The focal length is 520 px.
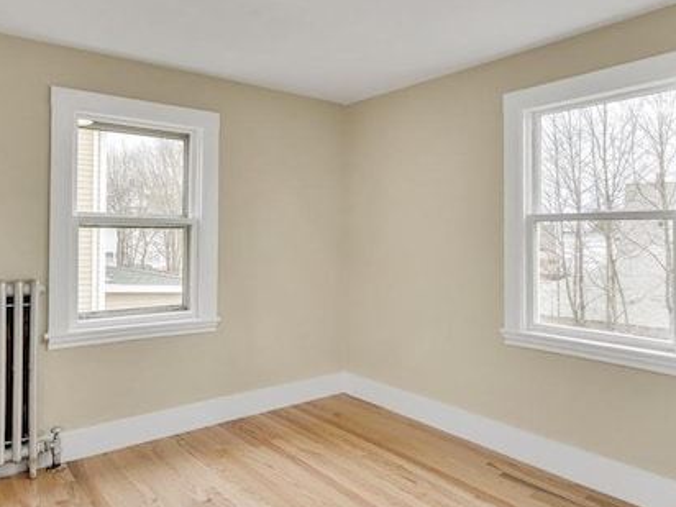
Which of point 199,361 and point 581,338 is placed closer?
point 581,338

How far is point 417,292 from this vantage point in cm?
384

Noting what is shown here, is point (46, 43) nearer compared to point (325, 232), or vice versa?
point (46, 43)

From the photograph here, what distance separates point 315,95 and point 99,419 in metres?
2.81

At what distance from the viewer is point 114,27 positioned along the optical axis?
9.04 ft

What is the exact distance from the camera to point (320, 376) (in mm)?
4328

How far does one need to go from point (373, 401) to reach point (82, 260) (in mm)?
2387

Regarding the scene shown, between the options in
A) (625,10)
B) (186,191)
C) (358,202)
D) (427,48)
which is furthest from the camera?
(358,202)

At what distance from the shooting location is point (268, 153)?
13.0 feet

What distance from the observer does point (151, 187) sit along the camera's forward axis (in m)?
3.49

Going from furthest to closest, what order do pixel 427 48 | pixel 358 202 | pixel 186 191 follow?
pixel 358 202, pixel 186 191, pixel 427 48

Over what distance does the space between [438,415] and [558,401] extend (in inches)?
36.1

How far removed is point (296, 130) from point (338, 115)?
0.48 meters

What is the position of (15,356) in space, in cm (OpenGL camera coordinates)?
(-172, -55, -277)

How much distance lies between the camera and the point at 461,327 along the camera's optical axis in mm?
3523

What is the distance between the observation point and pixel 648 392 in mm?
2600

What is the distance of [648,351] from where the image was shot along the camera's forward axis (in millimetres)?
2581

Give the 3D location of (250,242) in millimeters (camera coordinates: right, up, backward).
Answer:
(-661, 89, -3897)

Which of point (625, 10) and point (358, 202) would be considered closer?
point (625, 10)

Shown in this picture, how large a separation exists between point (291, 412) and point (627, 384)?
2.30 m

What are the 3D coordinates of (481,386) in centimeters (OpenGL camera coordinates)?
(93, -86, -339)

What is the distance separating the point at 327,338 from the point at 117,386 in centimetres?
171

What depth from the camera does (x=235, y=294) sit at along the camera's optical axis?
3831mm
